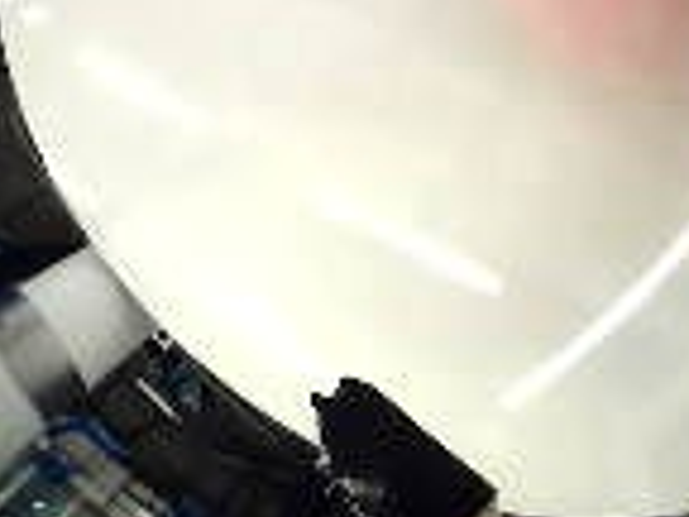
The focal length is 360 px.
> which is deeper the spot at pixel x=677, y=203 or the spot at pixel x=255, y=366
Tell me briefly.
the spot at pixel x=255, y=366
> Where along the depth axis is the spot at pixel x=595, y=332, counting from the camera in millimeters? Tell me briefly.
It's about 127 millimetres away.
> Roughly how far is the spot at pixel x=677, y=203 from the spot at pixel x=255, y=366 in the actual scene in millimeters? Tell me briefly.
They're about 229 millimetres apart.
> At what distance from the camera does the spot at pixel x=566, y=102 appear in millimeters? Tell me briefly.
That's 91 millimetres.
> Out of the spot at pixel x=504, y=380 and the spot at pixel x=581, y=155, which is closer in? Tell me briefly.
Closer: the spot at pixel x=581, y=155
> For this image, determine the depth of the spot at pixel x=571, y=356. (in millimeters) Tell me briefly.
Close to 138 millimetres.
